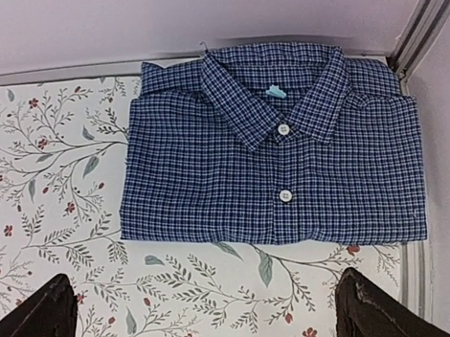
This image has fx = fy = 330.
<question>Tell me which way, left or right, the TCP should go for the shirt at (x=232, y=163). Reply in plain English.</question>
<answer>Right, no doubt.</answer>
<question>Is the floral cloth at (x=9, y=172) right of the gripper or left of it? Reply in plain English.</question>
<answer>Pretty sure it's left.</answer>
<question>How far ahead along the tool axis is the shirt from the TCP? Use centimeters. A rough figure will do. Reply in plain English.</question>
<answer>Around 24 cm forward.</answer>
<question>From the tips of the fingers, how far forward along the approach axis is the floral cloth at (x=9, y=172)? Use centimeters. A rough figure will do. Reply in plain English.</question>
<answer>29 cm ahead.</answer>
